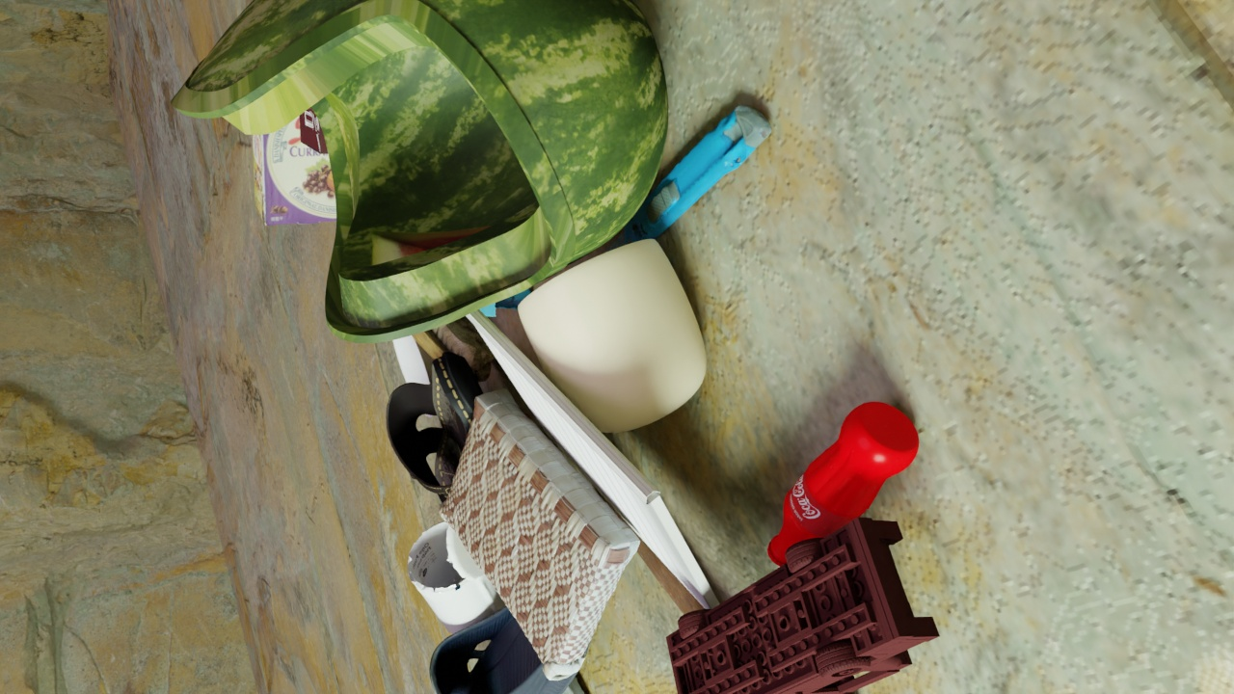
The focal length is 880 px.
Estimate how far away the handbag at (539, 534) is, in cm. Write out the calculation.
Endpoints: (499, 390), (553, 678)
True size ~ 21.1 cm
Size in pixels = sqrt((553 - 499)**2 + (678 - 390)**2) = 293 px
Depth = focal length * true size / size in pixels = 880 * 21.1 / 293 = 63.4 cm
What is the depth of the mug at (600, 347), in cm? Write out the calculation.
Endpoints: (583, 261), (661, 419)
True size ~ 11.0 cm
Size in pixels = sqrt((661 - 583)**2 + (419 - 261)**2) = 176 px
Depth = focal length * true size / size in pixels = 880 * 11.0 / 176 = 55.0 cm
